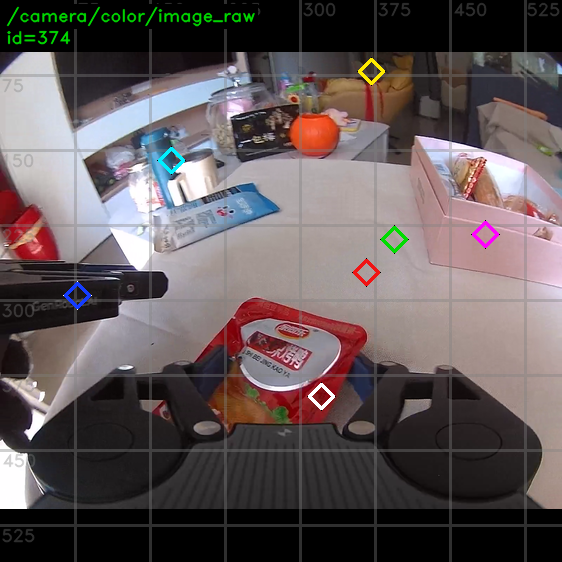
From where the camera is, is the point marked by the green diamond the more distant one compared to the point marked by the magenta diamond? yes
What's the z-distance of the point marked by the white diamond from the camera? 109 millimetres
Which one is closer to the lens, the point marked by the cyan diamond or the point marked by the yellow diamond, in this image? the point marked by the cyan diamond
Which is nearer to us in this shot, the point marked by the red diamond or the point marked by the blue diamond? the point marked by the blue diamond
